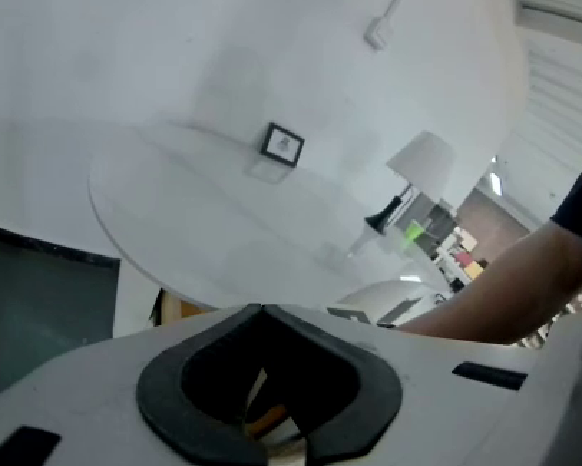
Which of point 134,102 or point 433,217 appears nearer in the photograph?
point 134,102

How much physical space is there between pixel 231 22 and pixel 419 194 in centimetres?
145.7

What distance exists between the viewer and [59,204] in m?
0.51

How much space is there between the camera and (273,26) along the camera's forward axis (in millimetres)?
456

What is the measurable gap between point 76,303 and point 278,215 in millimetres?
877

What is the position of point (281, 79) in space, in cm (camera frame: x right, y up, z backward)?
(-1.6, 48.0, -58.0)

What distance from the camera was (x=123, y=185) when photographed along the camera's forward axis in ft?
0.74

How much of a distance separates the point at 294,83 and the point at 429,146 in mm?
470

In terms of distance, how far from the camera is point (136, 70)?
15.28 inches

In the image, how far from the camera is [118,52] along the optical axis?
332mm

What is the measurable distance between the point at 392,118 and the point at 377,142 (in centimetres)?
12.7

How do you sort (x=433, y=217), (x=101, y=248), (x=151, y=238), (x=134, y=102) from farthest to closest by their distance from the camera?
(x=433, y=217)
(x=101, y=248)
(x=134, y=102)
(x=151, y=238)

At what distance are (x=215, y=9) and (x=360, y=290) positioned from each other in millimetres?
751

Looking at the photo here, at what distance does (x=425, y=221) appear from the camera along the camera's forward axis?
143.3 centimetres

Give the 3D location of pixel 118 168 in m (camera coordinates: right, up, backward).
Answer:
(-0.244, 0.087, -0.239)

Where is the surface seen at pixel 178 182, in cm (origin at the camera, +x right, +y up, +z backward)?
(-17.7, 7.7, -30.5)

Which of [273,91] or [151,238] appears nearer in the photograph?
[151,238]

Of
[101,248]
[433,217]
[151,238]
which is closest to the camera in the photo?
[151,238]

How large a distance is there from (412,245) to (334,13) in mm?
953

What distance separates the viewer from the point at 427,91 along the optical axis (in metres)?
0.83

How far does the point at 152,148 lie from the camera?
332 mm

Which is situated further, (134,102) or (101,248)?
(101,248)

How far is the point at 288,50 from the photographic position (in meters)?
0.52
